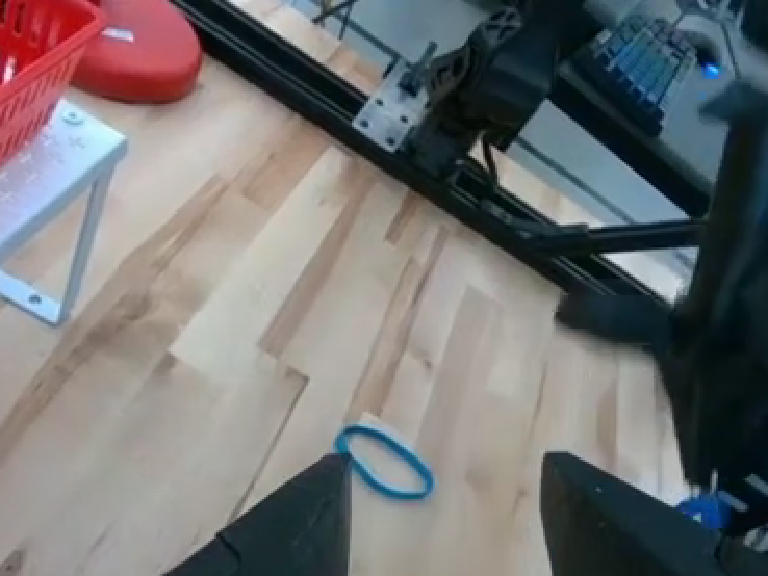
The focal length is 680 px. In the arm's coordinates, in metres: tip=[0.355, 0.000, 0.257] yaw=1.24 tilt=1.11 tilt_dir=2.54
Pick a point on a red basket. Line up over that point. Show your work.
Red basket: at (13, 28)
Where the gripper would land: below the picture
Gap right in the picture ≈ -0.131 m
Gap up in the picture ≈ 0.221 m
Picture right, in the arm's axes = (cos(yaw), sin(yaw)) = (cos(1.24), sin(1.24)) = (0.325, 0.946)
Picture up, in the arm's axes = (-sin(yaw), cos(yaw)) = (-0.946, 0.325)
Move = gap right × picture right + gap up × picture up = -0.131 × (0.325, 0.946) + 0.221 × (-0.946, 0.325) = (-0.252, -0.052) m
Goal = tip + move = (0.355, 0.000) + (-0.252, -0.052) = (0.103, -0.052) m
Distance to move = √((-0.252)² + (-0.052)²) = 0.257 m
Lined up to begin with (within 0.02 m)? 0.257 ≥ 0.02, so no
